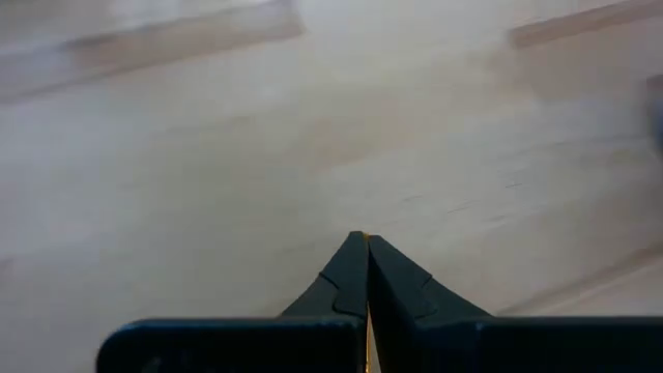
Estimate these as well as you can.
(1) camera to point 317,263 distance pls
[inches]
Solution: 5.1 in.
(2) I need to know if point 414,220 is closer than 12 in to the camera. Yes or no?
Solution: Yes.
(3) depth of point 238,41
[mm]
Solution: 151 mm.
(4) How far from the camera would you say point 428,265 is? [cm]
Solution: 13.3 cm.
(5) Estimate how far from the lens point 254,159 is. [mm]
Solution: 138 mm.
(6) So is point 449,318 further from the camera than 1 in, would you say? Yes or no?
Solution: Yes.
